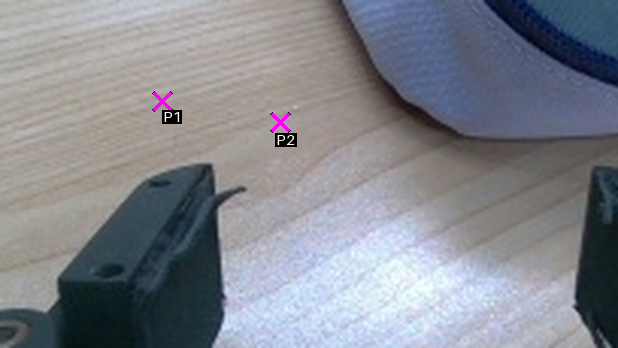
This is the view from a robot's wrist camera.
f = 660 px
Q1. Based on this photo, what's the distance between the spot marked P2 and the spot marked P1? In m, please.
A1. 0.028 m

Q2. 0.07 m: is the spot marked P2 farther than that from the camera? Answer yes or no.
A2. Yes

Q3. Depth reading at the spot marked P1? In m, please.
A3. 0.157 m

